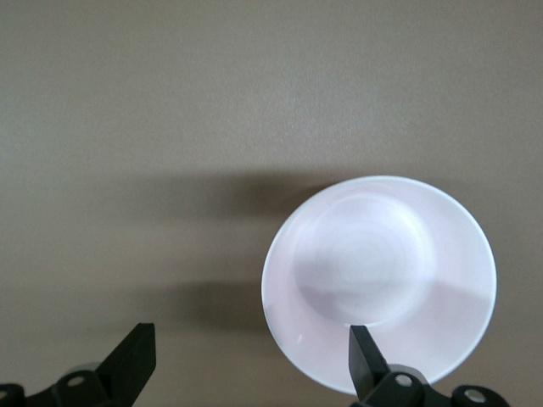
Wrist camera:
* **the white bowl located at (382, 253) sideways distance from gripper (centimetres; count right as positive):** 8.0
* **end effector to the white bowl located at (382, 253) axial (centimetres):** 5.0
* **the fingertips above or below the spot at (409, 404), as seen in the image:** above
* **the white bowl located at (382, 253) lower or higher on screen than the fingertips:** higher
